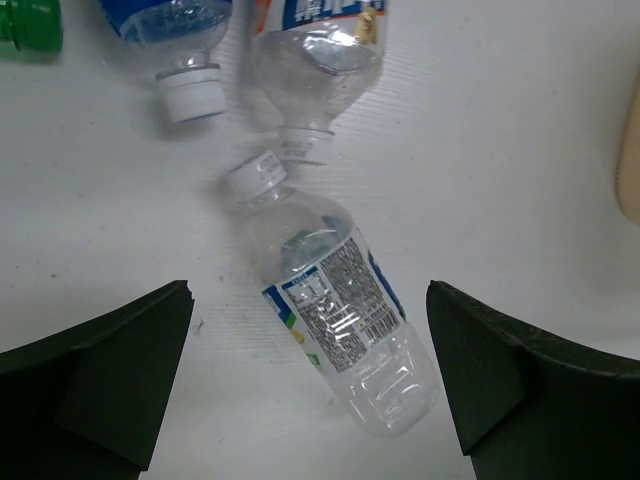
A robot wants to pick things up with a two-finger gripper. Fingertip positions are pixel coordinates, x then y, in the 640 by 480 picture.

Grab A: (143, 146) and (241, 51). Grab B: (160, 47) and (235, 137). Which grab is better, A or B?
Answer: B

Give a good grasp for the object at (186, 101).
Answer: [[180, 55], [204, 143]]

